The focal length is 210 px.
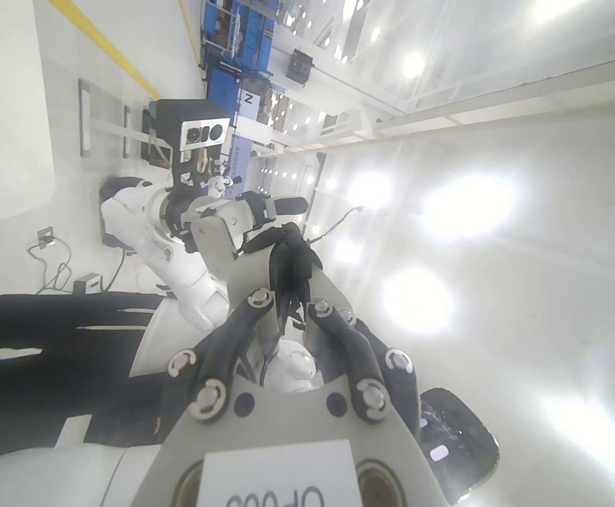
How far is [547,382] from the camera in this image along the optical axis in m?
3.498

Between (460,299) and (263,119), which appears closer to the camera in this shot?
(460,299)

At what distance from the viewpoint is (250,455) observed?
0.159 ft

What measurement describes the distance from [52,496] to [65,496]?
0.51 inches

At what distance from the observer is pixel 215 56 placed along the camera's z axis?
4390 mm

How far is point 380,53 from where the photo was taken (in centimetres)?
480.2

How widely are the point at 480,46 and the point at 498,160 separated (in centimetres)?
207.6

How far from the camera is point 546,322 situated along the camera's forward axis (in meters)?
3.513

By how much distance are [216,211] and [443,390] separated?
0.619 meters

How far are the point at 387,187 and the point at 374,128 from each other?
1475mm

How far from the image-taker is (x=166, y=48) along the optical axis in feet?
8.686

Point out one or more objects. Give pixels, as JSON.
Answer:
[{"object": "strap", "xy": [337, 225]}]

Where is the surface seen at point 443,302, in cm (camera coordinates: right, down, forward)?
(323.9, 111.6, 470.7)

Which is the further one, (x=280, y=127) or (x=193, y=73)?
(x=280, y=127)

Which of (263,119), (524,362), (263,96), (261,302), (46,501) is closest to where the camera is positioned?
(261,302)

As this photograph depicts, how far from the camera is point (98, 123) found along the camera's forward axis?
1.532m

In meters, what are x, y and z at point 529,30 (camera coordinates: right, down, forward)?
(3.659, -3.472, 3.352)

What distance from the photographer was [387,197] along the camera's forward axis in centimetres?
524.1
